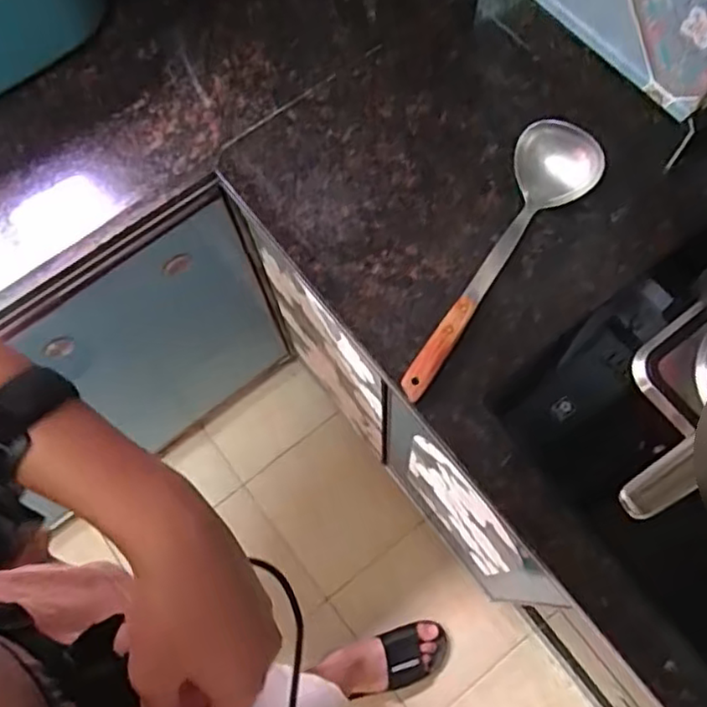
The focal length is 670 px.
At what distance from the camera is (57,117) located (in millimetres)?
819

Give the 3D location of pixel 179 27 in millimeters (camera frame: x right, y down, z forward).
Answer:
(-214, -402, 821)

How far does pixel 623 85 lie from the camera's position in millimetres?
740

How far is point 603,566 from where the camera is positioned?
61.2 cm

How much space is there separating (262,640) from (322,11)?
0.747m

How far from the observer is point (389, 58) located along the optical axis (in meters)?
0.807

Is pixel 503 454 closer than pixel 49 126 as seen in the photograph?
Yes

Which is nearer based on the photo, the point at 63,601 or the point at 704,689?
the point at 63,601

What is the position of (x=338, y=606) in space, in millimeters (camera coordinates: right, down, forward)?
(-29, 501, 1317)

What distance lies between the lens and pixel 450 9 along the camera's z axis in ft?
2.733

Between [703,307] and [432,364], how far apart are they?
0.271 m

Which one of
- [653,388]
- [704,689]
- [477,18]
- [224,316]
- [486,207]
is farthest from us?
[224,316]

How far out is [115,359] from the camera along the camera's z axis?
1.578 m

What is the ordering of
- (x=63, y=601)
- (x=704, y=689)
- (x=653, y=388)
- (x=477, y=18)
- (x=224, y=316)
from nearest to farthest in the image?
(x=63, y=601)
(x=704, y=689)
(x=653, y=388)
(x=477, y=18)
(x=224, y=316)

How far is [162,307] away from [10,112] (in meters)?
0.775

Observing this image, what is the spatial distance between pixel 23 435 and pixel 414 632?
3.632ft

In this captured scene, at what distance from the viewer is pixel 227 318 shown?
5.130 ft

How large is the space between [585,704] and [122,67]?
4.263 feet

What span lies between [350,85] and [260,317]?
826 millimetres

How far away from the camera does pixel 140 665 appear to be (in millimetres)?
342

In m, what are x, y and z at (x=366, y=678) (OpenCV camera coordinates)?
(0.024, 0.589, 1.206)

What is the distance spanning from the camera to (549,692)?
124.9 cm

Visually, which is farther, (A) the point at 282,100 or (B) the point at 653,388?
(A) the point at 282,100
